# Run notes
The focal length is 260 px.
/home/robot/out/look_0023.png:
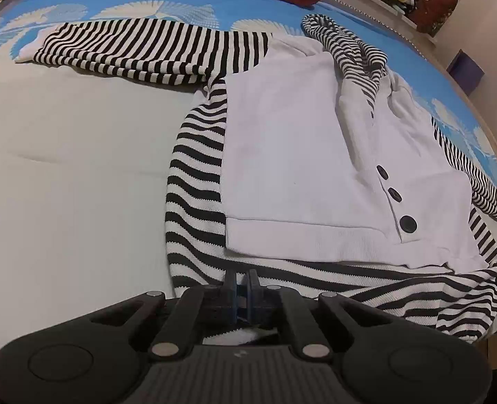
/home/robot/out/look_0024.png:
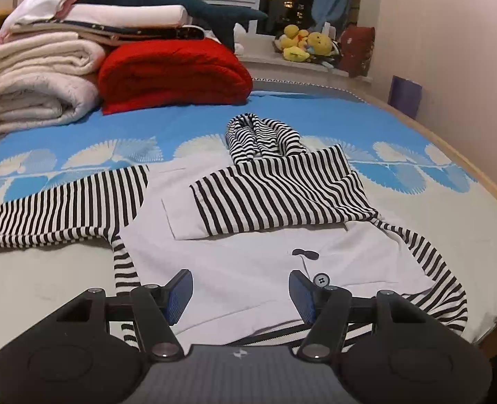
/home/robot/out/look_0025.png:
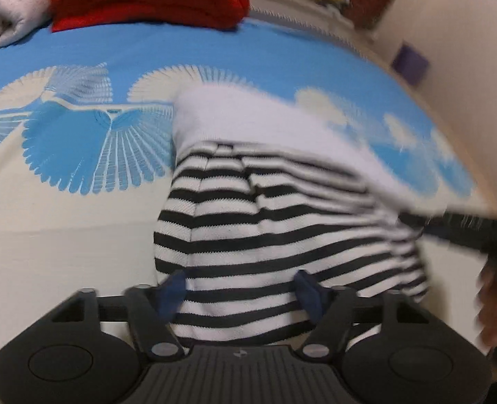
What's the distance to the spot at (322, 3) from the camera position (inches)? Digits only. 41.4
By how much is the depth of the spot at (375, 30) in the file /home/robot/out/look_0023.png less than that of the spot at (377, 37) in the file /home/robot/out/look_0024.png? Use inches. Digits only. 15.9
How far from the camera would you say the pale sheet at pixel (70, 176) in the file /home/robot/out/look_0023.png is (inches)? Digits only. 7.6
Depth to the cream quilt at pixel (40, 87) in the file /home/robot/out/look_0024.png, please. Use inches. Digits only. 24.6
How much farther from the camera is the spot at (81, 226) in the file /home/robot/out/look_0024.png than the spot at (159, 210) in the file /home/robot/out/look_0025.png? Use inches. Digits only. 4.9
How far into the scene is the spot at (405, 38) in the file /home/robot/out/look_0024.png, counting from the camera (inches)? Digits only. 45.2
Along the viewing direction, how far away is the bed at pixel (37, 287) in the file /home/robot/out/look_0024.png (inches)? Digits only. 10.4
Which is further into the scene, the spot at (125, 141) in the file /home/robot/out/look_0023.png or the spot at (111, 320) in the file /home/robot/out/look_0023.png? spot at (125, 141) in the file /home/robot/out/look_0023.png
